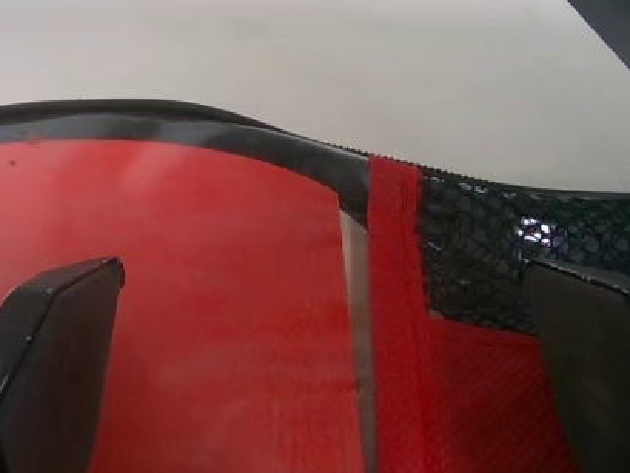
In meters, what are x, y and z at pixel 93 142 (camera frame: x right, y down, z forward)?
(-0.059, -0.025, 0.158)

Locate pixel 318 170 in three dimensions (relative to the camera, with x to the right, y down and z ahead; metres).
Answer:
(0.001, -0.016, 0.148)

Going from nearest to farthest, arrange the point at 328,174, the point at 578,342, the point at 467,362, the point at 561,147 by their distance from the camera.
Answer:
the point at 578,342 → the point at 467,362 → the point at 328,174 → the point at 561,147

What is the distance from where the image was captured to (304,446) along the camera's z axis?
100 millimetres

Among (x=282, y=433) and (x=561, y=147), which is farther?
(x=561, y=147)

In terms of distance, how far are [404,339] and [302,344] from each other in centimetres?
1.9

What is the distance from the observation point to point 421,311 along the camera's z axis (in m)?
0.120

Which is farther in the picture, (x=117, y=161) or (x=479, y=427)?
(x=117, y=161)

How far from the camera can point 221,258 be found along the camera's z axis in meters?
0.130

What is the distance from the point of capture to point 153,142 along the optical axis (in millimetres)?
155

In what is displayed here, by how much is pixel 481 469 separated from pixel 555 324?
0.084ft

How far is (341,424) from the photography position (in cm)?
10.3

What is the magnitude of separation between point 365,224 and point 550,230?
0.125 ft

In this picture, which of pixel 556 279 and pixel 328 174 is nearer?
pixel 556 279

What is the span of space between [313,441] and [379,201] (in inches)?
2.29

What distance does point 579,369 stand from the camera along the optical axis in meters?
0.086

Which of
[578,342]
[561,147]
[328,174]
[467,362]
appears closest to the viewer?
[578,342]

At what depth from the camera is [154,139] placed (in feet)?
0.510

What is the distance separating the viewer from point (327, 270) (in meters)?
0.130

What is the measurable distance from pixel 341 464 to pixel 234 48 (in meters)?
0.187

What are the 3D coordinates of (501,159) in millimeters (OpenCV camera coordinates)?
(57, -24, 192)

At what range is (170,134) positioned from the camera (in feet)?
0.511

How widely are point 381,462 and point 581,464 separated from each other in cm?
2.9
